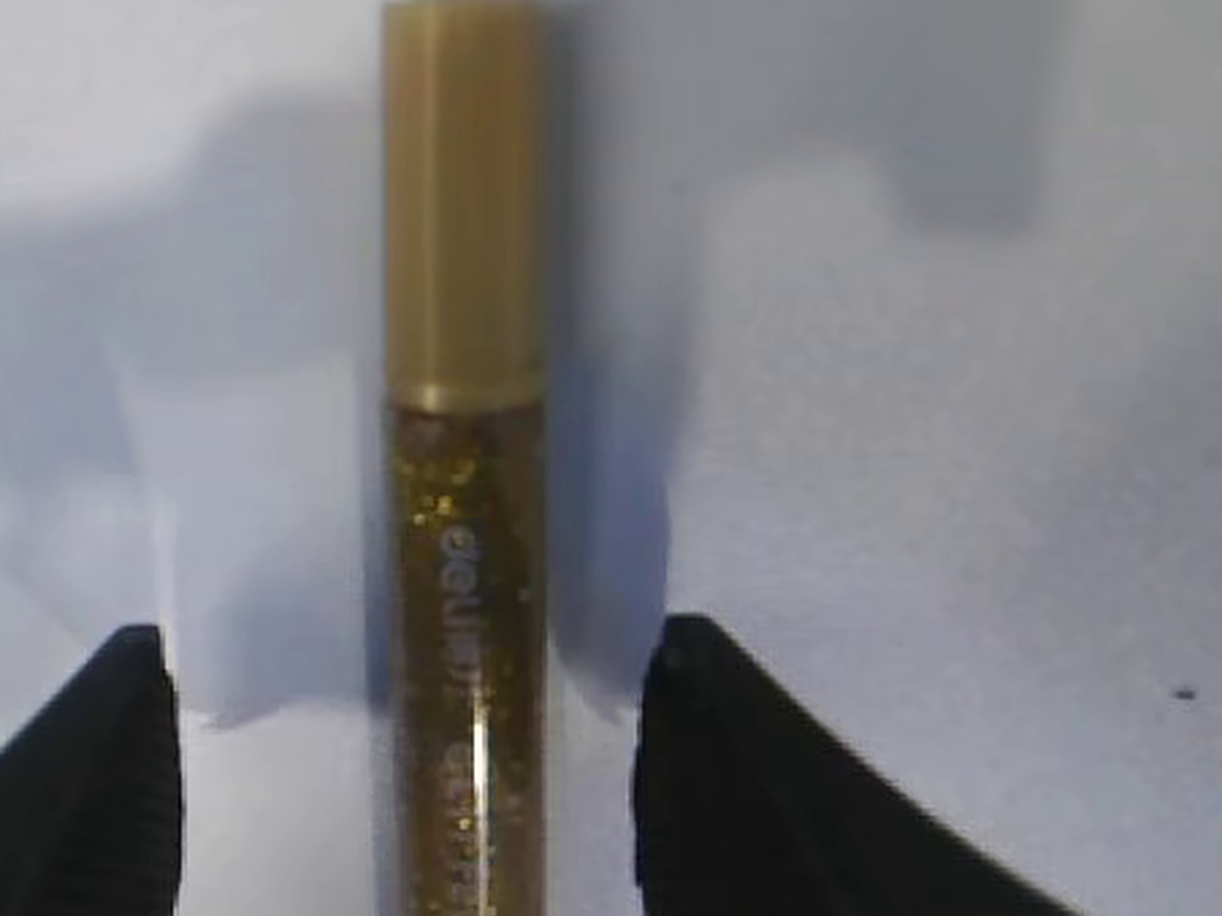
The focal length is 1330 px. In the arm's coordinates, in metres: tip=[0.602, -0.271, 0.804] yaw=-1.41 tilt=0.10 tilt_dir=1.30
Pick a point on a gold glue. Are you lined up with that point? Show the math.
Gold glue: at (464, 543)
Where the gripper would land: (401, 658)
Gap right in the picture ~ 0.006 m
Gap up in the picture ~ 0.015 m
Picture right, in the arm's axes = (cos(yaw), sin(yaw)) = (cos(-1.41), sin(-1.41)) = (0.160, -0.987)
Picture up, in the arm's axes = (-sin(yaw), cos(yaw)) = (0.987, 0.160)
Move = gap right * picture right + gap up * picture up = 0.006 * (0.160, -0.987) + 0.015 * (0.987, 0.160) = (0.016, -0.004) m
Target = tip + move = (0.602, -0.271) + (0.016, -0.004) = (0.618, -0.275) m
Distance to move = sqrt(0.016**2 + (-0.004)**2) = 0.016 m
Lined up (within 0.02 m)? 0.016 < 0.02, so yes
